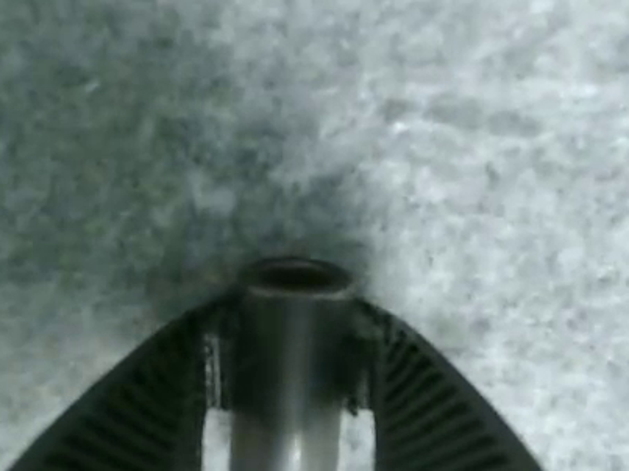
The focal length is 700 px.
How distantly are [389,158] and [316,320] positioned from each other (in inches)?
1.21

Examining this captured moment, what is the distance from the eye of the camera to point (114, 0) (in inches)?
4.27

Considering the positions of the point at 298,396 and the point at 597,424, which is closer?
the point at 298,396

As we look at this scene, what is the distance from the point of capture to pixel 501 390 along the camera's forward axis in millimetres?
123

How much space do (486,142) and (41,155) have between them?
72 millimetres

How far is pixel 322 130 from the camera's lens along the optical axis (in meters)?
0.11

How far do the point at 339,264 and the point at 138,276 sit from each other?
0.03 m

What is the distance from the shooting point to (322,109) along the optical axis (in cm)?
11.3

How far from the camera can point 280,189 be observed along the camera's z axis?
0.12 meters

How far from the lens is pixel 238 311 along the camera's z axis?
11.4 cm

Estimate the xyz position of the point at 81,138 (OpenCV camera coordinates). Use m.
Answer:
(-0.037, -0.016, 0.112)

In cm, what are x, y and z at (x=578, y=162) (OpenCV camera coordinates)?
(4.4, -1.2, 11.7)

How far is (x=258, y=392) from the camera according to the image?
0.10 metres

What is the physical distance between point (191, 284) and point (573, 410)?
0.07 meters

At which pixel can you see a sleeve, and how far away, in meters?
(284,418), 0.105 meters

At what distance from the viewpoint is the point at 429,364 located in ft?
0.34
